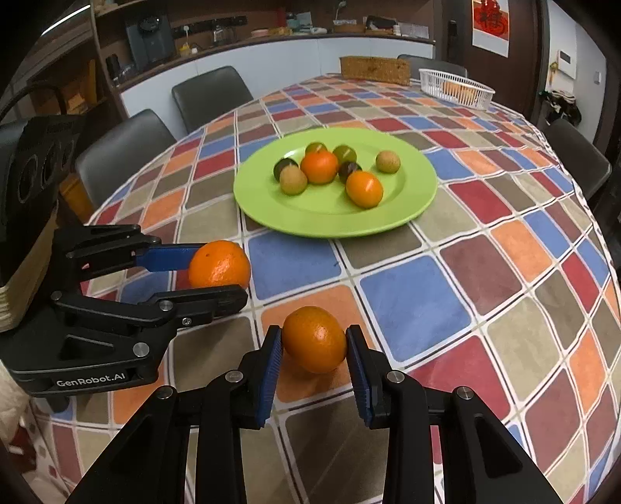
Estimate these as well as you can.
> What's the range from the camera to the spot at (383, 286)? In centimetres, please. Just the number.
17.0
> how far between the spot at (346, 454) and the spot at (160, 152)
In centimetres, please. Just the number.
94.8
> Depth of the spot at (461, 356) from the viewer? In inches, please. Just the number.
5.2
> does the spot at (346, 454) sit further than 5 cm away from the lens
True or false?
true
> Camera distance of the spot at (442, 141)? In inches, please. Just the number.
12.3
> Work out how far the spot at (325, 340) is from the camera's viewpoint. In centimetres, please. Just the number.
10.6
